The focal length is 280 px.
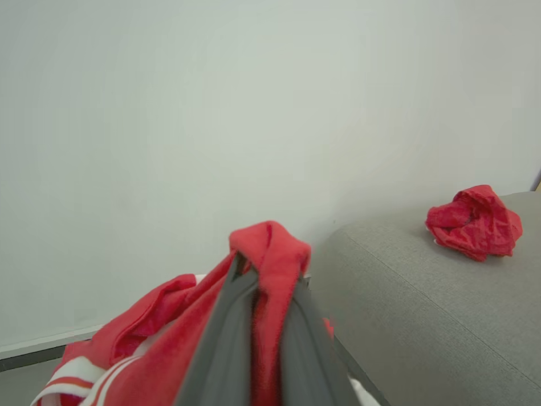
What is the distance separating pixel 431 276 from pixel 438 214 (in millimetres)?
133

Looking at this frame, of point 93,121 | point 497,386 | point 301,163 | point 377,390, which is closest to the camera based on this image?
point 497,386

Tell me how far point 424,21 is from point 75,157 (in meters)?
0.838

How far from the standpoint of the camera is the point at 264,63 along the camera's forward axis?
566 millimetres

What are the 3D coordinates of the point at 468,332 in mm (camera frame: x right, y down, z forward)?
(306, 200, 428)

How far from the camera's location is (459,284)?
1.610 feet

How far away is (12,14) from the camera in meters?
0.368

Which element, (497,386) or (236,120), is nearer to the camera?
(497,386)

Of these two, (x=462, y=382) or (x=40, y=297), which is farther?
(x=40, y=297)

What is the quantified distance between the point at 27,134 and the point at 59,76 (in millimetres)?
109

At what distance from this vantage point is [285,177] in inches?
27.87

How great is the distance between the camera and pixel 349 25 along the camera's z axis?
2.016 ft

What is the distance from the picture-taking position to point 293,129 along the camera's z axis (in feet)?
2.162

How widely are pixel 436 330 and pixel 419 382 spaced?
0.325 ft

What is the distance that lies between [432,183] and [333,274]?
60.0 cm

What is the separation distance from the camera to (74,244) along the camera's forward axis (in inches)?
21.03

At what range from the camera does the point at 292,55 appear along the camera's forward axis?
58.4 centimetres

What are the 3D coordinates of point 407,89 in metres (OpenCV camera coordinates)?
(0.363, -0.303, 0.767)

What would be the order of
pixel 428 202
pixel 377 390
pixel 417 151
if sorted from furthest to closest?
1. pixel 428 202
2. pixel 417 151
3. pixel 377 390

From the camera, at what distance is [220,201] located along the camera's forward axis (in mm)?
650

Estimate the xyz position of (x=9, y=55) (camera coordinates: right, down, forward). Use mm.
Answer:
(-386, -220, 384)

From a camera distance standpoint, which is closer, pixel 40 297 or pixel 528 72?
pixel 40 297

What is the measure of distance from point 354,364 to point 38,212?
701 mm
